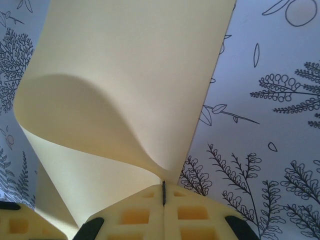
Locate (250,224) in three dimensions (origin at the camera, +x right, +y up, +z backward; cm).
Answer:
(3.9, -4.6, -8.5)

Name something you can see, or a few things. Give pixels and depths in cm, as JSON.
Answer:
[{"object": "sheet", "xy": [130, 65], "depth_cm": 9.4}]

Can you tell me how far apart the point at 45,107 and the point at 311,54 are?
13.7cm

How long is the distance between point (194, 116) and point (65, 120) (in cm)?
7.9

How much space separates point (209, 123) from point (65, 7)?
0.322 ft

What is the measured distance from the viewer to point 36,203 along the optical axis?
0.147 meters

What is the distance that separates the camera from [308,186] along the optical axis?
0.241 ft

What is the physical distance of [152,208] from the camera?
6.8cm

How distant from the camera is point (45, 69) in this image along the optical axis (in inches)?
4.60

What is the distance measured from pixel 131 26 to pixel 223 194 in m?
0.088

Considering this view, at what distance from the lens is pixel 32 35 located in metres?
0.119

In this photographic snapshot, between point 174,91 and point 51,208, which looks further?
point 51,208

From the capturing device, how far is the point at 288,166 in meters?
0.075

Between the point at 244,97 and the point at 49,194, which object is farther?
the point at 49,194

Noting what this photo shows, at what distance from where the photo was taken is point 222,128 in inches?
3.26

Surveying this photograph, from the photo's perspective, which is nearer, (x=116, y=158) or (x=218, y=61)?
(x=218, y=61)

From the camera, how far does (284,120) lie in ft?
0.240

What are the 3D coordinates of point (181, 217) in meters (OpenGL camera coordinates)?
(0.007, -0.036, -0.071)
